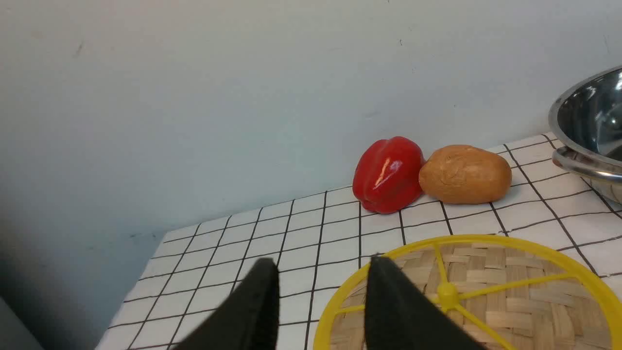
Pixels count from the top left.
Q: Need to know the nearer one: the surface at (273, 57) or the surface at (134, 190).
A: the surface at (273, 57)
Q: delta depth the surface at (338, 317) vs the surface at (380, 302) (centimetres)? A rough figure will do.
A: 27 cm
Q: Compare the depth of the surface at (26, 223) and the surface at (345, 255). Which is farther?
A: the surface at (26, 223)
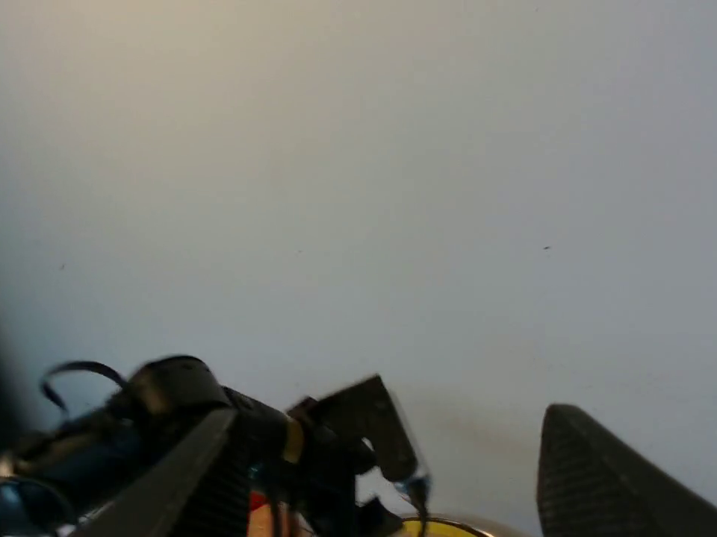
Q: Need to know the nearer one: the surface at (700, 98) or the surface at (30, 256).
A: the surface at (700, 98)
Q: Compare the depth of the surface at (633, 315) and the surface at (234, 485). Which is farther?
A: the surface at (633, 315)
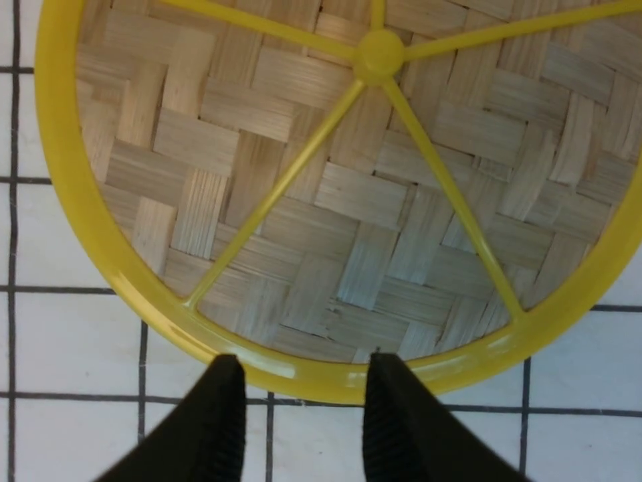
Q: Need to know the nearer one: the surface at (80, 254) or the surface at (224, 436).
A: the surface at (224, 436)
